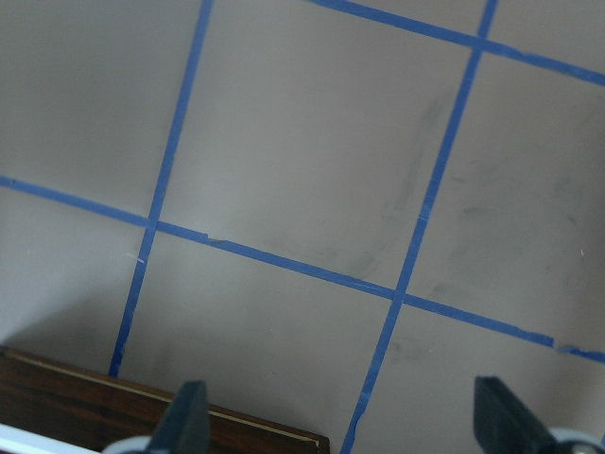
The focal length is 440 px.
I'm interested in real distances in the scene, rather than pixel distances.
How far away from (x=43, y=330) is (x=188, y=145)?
23.7 cm

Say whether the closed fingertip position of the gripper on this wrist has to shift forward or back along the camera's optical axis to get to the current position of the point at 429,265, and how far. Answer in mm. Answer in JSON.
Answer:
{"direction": "forward", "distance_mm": 254}

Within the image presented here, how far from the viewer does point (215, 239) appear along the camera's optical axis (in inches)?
16.45

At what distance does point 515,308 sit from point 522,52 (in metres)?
0.235

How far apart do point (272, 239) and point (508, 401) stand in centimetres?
30.7

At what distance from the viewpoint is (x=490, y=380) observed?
139mm

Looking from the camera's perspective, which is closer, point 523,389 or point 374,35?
point 374,35

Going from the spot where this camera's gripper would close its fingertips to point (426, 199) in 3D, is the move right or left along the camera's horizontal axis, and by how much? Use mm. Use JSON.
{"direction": "right", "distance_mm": 100}

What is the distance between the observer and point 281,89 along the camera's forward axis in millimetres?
400

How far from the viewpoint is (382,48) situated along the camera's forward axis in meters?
0.393

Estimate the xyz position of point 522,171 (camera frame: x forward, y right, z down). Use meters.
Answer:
(0.401, 0.197, -0.048)

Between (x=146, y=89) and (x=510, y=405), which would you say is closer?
(x=510, y=405)

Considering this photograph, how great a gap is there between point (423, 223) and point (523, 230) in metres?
0.093

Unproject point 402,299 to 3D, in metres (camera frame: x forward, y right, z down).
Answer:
(0.418, 0.090, 0.072)

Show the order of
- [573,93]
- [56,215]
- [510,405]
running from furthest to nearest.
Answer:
[56,215] > [573,93] > [510,405]

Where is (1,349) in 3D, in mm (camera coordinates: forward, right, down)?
(429, -303, 124)

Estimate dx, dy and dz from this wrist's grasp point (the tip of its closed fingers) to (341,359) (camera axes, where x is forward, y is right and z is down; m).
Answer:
(0.267, 0.022, 0.072)

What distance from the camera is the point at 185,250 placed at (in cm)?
42.0

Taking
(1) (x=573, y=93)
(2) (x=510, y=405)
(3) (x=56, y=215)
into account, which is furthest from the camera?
(3) (x=56, y=215)

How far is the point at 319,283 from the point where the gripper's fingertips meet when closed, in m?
0.259

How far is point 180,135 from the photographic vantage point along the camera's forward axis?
16.07 inches

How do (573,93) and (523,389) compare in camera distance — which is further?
(523,389)

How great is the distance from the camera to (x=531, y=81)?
1.285ft

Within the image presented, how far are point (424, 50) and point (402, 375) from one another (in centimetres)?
30.5

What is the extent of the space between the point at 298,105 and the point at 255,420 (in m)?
0.306

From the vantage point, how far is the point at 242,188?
0.411 m

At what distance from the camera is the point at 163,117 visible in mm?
407
